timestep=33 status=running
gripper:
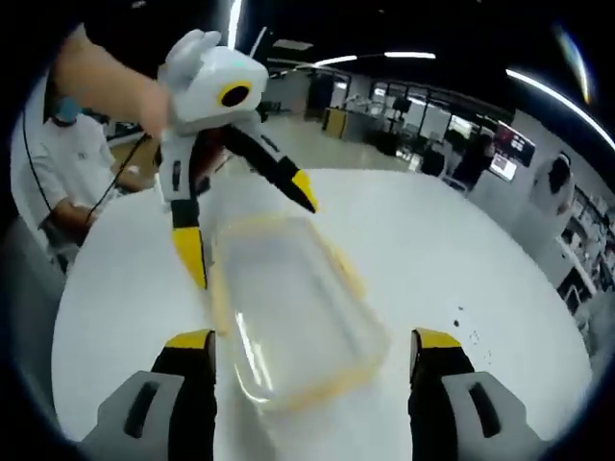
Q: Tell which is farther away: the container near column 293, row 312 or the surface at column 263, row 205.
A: the surface at column 263, row 205
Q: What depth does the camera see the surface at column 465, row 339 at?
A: approx. 19.1 cm
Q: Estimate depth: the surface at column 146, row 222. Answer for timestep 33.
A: approx. 28.4 cm
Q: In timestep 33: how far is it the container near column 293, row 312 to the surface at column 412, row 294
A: approx. 16.4 cm
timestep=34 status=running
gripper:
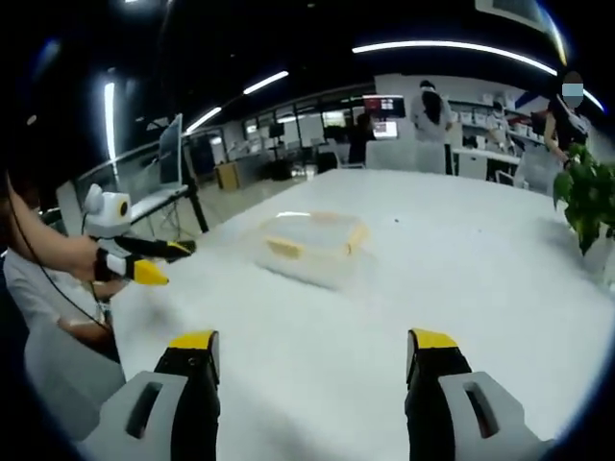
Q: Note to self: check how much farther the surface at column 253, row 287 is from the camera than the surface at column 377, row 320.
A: approx. 9.2 cm
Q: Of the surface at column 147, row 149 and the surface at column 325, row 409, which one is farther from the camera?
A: the surface at column 147, row 149
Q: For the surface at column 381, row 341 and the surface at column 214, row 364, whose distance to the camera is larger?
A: the surface at column 381, row 341
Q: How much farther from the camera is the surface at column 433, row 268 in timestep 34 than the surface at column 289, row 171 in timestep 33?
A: 8.8 cm
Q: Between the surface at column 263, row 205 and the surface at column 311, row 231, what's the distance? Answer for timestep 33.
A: approx. 11.0 cm
